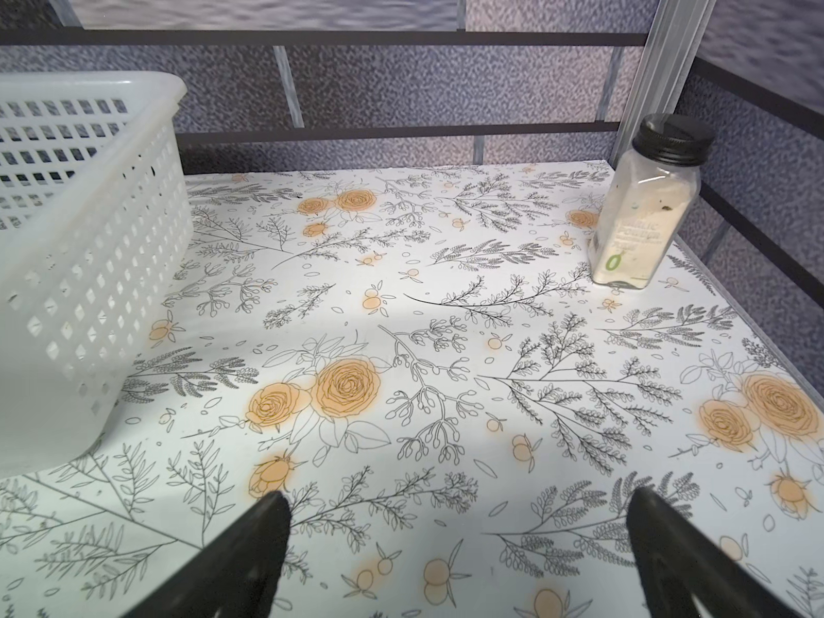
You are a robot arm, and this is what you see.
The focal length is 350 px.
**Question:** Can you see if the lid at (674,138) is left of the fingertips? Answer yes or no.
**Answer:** no

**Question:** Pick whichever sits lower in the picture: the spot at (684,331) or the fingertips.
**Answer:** the fingertips

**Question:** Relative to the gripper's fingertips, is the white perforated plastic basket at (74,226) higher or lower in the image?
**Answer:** higher

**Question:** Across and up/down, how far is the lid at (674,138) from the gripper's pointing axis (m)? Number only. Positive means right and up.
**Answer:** [0.130, 0.082]

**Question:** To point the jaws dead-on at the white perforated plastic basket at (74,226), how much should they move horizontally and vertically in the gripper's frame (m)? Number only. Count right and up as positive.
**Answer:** [-0.150, 0.055]

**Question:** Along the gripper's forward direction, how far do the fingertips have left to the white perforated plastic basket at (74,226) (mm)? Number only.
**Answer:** 71

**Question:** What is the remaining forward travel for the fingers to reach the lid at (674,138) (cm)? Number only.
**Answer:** 16.8

